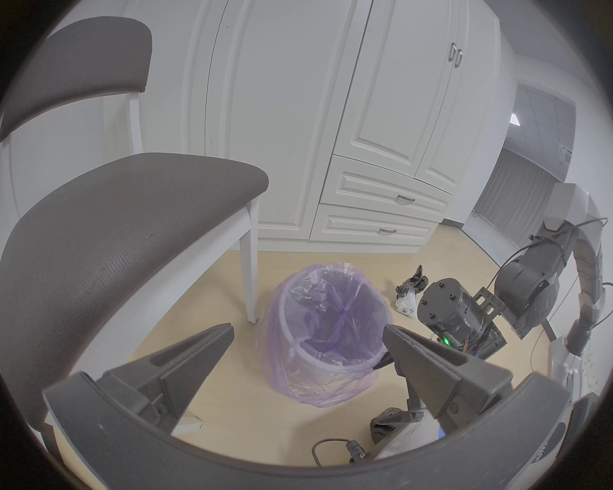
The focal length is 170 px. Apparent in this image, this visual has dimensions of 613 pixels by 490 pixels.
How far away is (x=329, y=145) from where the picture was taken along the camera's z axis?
0.48 meters

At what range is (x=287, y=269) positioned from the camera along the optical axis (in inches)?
26.68

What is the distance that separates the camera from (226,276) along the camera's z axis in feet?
1.92

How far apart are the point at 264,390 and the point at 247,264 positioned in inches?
12.88

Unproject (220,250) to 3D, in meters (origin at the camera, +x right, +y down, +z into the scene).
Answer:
(-0.114, 0.006, 0.205)

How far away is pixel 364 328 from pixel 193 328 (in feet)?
1.55

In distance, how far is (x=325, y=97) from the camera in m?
0.38

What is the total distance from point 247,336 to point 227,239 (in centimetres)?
35.7

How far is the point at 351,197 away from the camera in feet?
2.04

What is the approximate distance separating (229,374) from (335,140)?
746 mm

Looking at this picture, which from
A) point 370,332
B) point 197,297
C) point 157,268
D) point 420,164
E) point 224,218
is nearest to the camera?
point 157,268

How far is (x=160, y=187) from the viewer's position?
0.13 m

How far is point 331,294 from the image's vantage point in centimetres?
35.9

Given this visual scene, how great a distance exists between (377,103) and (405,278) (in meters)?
0.79

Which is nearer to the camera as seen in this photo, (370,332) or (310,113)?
(370,332)

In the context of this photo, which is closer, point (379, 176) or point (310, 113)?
point (310, 113)

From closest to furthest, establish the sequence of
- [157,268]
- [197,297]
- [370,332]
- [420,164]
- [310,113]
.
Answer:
[157,268] < [370,332] < [310,113] < [197,297] < [420,164]

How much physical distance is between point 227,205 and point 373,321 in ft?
1.12

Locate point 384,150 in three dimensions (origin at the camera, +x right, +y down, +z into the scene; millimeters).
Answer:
(288, -350, 517)

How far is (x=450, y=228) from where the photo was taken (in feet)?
5.57

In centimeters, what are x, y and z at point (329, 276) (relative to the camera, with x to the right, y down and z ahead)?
(5.4, 7.0, 36.9)

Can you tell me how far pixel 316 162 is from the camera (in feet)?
1.67

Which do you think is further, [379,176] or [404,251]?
[404,251]
